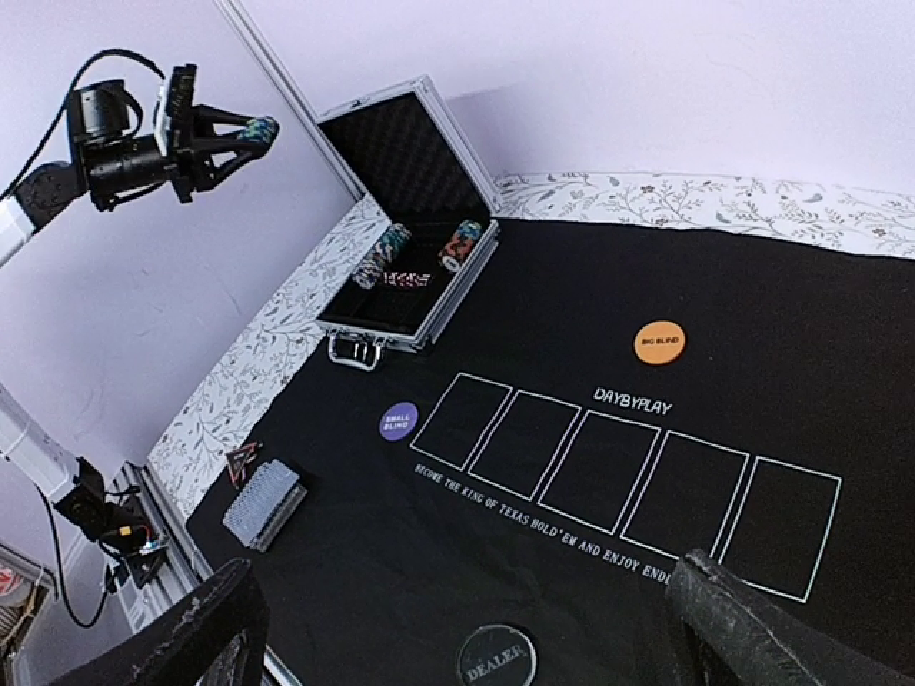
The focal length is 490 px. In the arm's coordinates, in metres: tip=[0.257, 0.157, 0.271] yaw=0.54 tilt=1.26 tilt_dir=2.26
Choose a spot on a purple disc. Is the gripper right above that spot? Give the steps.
Purple disc: at (395, 425)
Where the gripper would land: (633, 669)
Error right in the picture ~ -0.197 m
Error up in the picture ~ 0.268 m
Picture right, in the arm's axes = (cos(yaw), sin(yaw)) = (cos(0.54), sin(0.54)) = (0.858, 0.514)
Picture up, in the arm's axes = (-sin(yaw), cos(yaw)) = (-0.514, 0.858)
Move = error right * picture right + error up * picture up = -0.197 * (0.858, 0.514) + 0.268 * (-0.514, 0.858) = (-0.307, 0.129) m
New position = tip + move = (0.257, 0.157) + (-0.307, 0.129) = (-0.050, 0.286) m
Distance to move = sqrt((-0.307)**2 + 0.129**2) = 0.333 m
Lined up (within 0.02 m)? 0.333 >= 0.02, so no
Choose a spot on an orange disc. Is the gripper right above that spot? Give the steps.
Orange disc: at (662, 339)
Where the gripper would land: (633, 669)
Error right in the picture ~ 0.085 m
Error up in the picture ~ 0.270 m
Picture right, in the arm's axes = (cos(yaw), sin(yaw)) = (cos(0.54), sin(0.54)) = (0.858, 0.514)
Picture up, in the arm's axes = (-sin(yaw), cos(yaw)) = (-0.514, 0.858)
Move = error right * picture right + error up * picture up = 0.085 * (0.858, 0.514) + 0.270 * (-0.514, 0.858) = (-0.066, 0.275) m
New position = tip + move = (0.257, 0.157) + (-0.066, 0.275) = (0.191, 0.432) m
Distance to move = sqrt((-0.066)**2 + 0.275**2) = 0.283 m
Lined up (within 0.02 m)? 0.283 >= 0.02, so no
